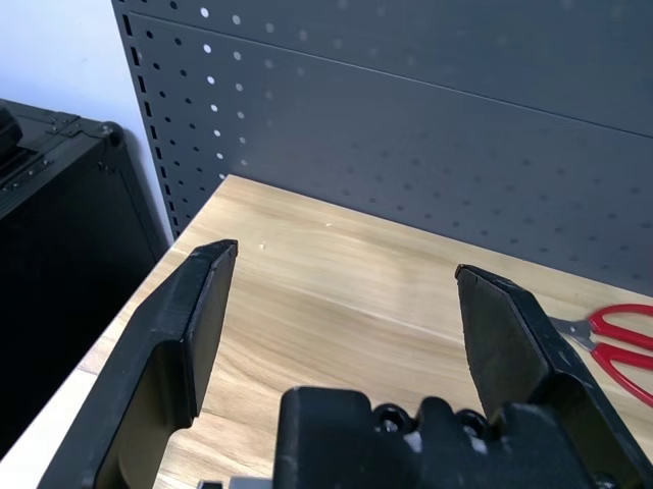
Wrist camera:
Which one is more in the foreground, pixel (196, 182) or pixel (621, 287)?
pixel (621, 287)

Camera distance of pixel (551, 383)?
7.9 centimeters

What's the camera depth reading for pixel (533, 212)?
30.3 centimeters

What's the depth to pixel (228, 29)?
27.2 centimeters

